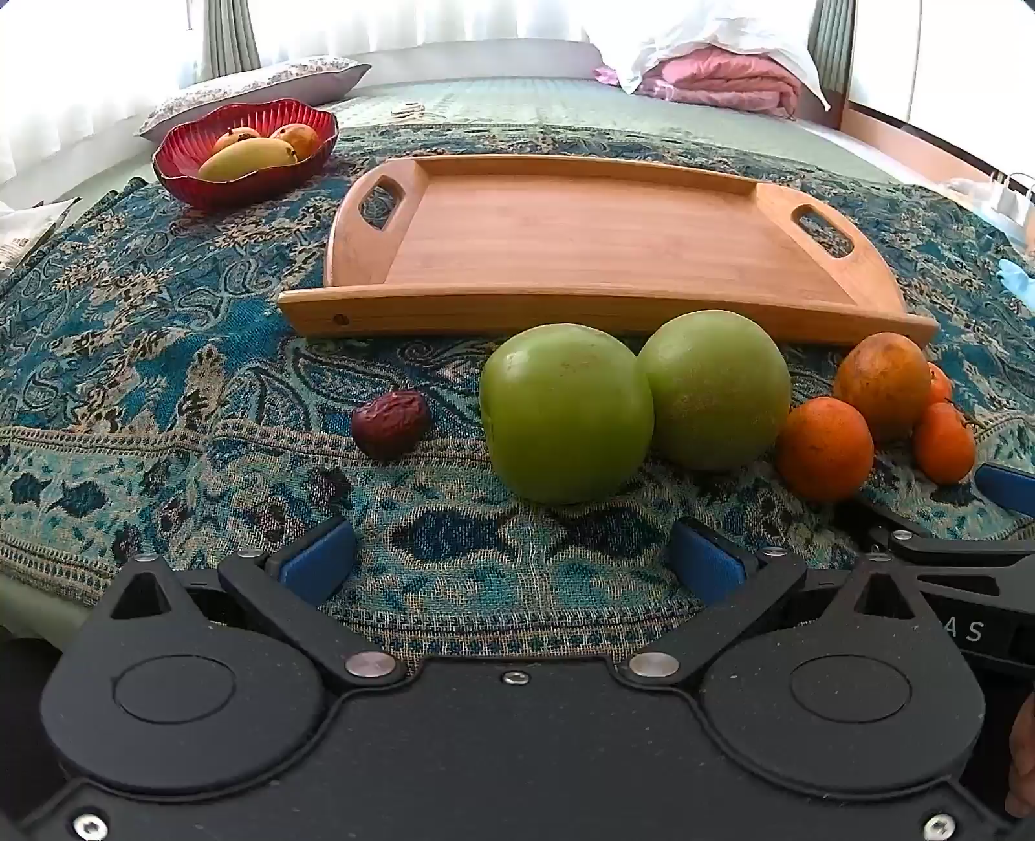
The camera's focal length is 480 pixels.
Do you know how wide the dried red date is? Use a full sentence.
=> For the dried red date, the width is 3.0 cm.
Compute the norm of the vector from the dried red date located at (389, 424) to the empty wooden tray located at (582, 303). Use a full sentence.
=> The dried red date and the empty wooden tray are 10.4 cm apart.
Out of the empty wooden tray and the dried red date, which one is the farther away? Use a full sentence.
=> Between the dried red date and the empty wooden tray, the one that lies farther from the camera is the empty wooden tray.
